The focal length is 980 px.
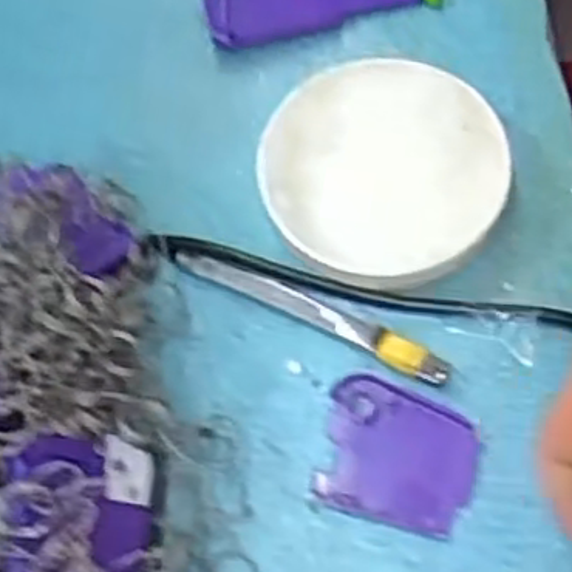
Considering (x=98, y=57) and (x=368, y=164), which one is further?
(x=98, y=57)

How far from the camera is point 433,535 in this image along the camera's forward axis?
38.7cm

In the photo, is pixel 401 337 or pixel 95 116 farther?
pixel 95 116

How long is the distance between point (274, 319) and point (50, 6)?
216mm

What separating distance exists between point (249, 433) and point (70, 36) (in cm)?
22.5

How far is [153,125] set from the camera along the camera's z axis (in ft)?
1.535

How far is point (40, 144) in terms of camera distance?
462 mm

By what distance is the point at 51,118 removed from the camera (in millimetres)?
466

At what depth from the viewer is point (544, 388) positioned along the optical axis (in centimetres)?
39.7

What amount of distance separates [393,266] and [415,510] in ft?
0.316

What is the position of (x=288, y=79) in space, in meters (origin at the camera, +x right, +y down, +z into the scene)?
(0.001, -0.100, 0.470)

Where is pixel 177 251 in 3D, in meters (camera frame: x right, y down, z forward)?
(-0.048, -0.016, 0.439)

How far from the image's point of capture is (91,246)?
1.419 ft

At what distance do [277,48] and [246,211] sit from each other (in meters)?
0.088

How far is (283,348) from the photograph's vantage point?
0.422m

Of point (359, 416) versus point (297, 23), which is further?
point (297, 23)

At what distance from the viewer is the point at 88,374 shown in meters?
0.379

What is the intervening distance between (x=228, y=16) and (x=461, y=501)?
25.1 centimetres

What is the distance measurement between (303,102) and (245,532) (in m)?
0.183

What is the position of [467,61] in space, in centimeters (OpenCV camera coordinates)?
(8.9, -11.1, 46.9)

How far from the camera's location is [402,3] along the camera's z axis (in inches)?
18.89
